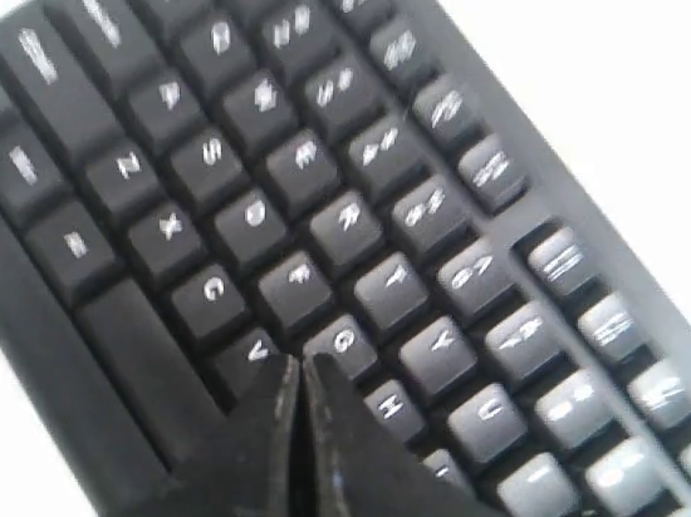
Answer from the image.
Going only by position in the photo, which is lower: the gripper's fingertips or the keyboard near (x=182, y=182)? In the photo, the gripper's fingertips appear lower than the keyboard near (x=182, y=182).
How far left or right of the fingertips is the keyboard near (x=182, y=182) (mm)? Estimate: 28 mm to the left.
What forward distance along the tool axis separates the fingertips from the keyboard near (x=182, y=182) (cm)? Something like 5 cm.
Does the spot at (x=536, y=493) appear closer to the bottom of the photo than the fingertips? Yes.
